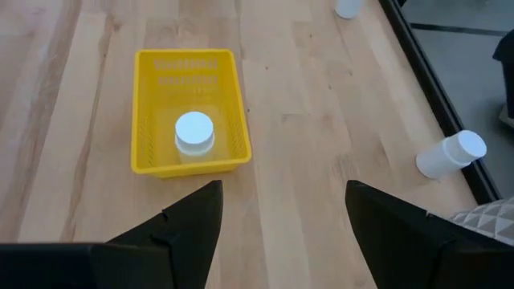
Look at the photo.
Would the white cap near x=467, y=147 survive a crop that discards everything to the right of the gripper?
no
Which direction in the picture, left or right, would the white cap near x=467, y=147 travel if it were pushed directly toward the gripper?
left
